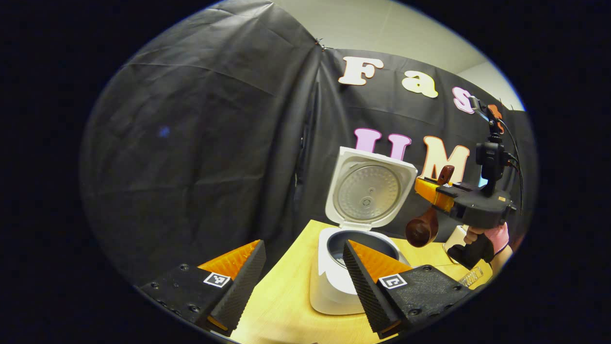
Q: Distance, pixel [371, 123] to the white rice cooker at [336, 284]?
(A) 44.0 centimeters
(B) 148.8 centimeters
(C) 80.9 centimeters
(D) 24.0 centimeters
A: (C)
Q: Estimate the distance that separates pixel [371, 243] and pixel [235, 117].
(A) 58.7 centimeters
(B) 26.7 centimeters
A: (A)
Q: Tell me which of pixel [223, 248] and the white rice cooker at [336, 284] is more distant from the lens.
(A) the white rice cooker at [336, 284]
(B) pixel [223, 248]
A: (B)
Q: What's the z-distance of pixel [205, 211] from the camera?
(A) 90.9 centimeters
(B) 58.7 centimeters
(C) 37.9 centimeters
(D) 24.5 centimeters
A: (C)
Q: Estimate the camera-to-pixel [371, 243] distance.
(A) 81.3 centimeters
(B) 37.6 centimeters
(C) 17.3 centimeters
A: (B)
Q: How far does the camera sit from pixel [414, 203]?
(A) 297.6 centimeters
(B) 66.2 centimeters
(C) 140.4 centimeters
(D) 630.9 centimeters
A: (B)
